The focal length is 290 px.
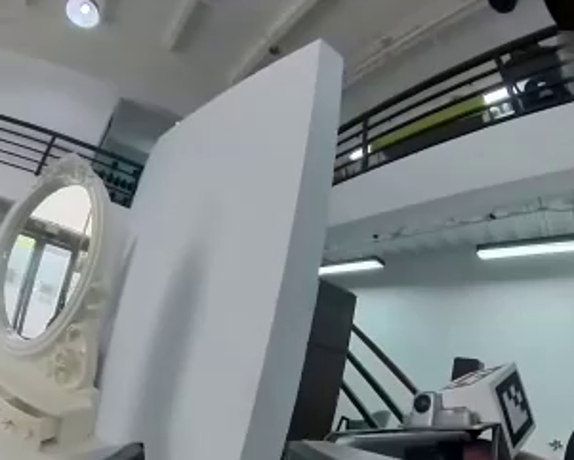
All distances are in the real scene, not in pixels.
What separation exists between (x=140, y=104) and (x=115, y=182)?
1.522 metres

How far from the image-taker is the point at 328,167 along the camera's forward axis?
2.475 ft

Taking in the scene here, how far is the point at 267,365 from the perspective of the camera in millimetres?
511

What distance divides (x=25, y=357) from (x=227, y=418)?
667 mm

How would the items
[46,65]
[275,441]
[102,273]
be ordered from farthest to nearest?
[46,65] > [102,273] > [275,441]

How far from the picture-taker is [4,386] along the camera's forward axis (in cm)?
42.6

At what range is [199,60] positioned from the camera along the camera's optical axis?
18.151 feet

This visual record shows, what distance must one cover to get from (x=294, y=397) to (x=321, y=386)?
8.7cm

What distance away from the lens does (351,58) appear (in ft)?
15.394

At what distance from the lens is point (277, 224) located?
68.1cm

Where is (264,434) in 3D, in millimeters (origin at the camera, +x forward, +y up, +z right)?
(464, -388, -28)

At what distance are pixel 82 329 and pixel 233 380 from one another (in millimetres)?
453

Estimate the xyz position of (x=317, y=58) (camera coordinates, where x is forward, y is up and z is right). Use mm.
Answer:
(885, 526, 108)

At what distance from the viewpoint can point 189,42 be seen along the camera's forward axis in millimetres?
5129

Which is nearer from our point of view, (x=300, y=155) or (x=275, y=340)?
(x=275, y=340)

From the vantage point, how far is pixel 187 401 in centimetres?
64.8

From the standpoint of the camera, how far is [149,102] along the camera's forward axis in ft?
16.034

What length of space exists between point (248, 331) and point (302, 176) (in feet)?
1.215

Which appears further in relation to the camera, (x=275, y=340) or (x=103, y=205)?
(x=103, y=205)

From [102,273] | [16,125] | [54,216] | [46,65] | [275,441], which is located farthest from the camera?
[46,65]

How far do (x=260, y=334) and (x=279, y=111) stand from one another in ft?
2.307

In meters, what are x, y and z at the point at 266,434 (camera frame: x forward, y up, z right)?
(0.466, -0.389, -0.024)

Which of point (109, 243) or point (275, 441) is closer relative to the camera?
point (275, 441)
